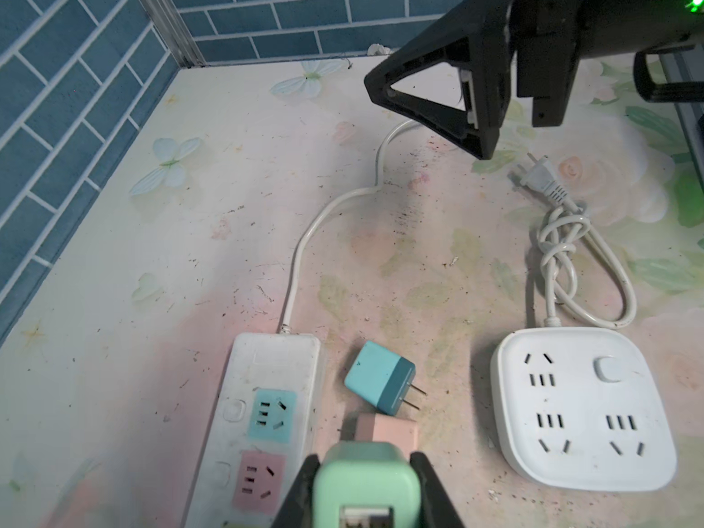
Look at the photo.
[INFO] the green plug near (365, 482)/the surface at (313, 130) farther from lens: surface at (313, 130)
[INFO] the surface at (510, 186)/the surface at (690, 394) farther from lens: surface at (510, 186)
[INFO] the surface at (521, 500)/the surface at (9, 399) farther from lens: surface at (9, 399)
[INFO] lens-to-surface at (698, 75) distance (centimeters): 34.4
